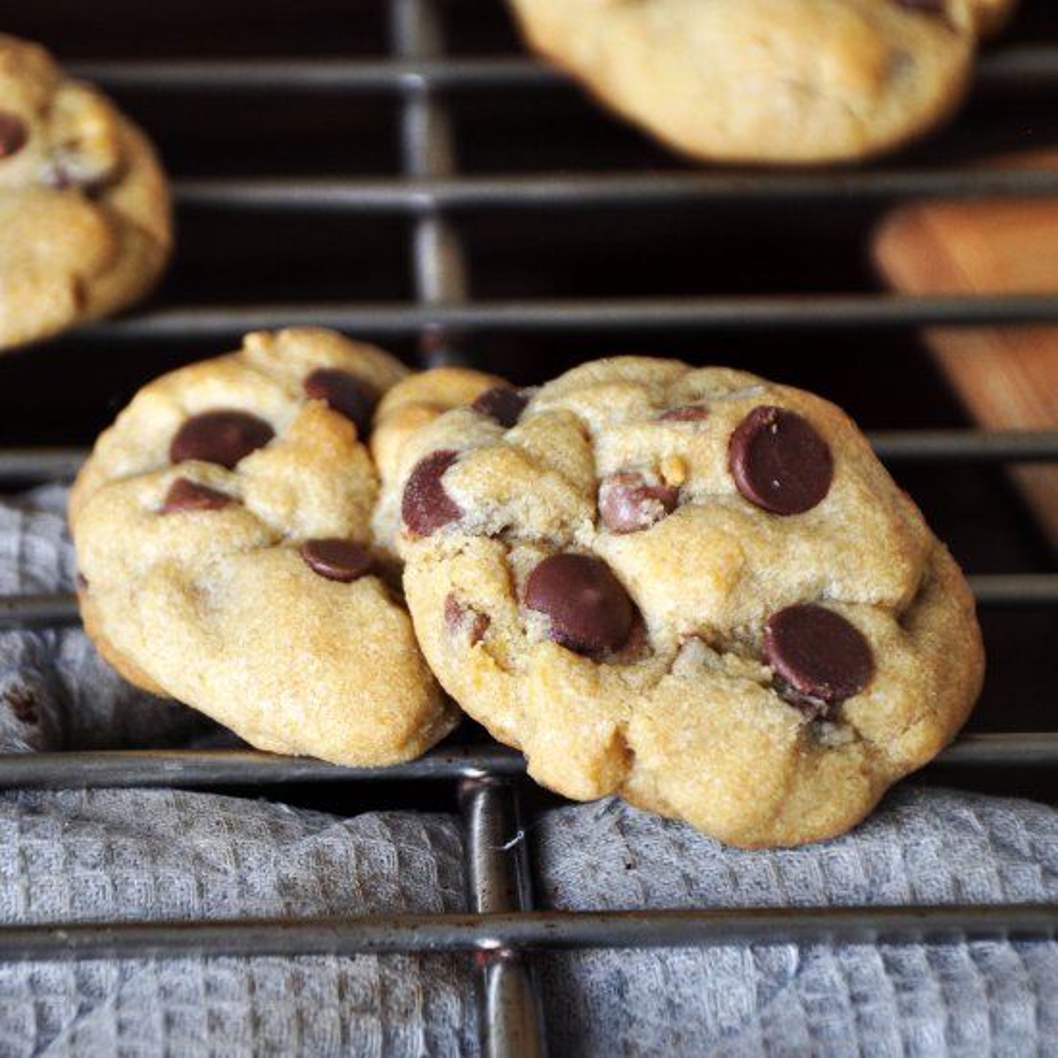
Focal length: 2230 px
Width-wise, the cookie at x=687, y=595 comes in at 6.3 centimetres.
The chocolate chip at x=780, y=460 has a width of 1.2 centimetres.
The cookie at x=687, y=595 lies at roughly 22.9 centimetres from the camera.
